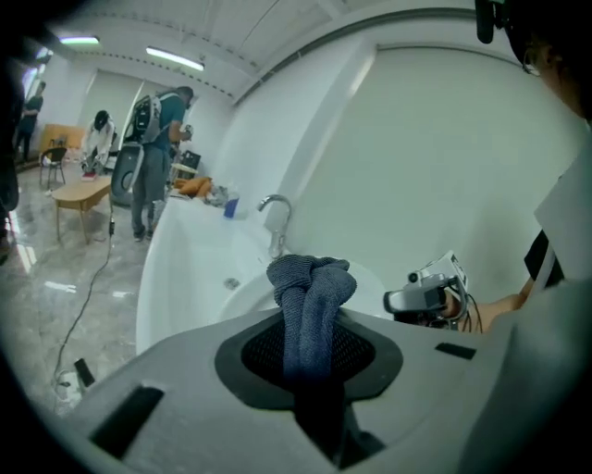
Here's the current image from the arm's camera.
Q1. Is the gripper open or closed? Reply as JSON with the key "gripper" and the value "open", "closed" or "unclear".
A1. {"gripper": "unclear"}

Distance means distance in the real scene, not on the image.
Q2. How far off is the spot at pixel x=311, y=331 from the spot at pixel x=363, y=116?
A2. 102.3 cm

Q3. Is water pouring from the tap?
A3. No, it isn't.

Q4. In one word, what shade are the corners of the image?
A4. Black

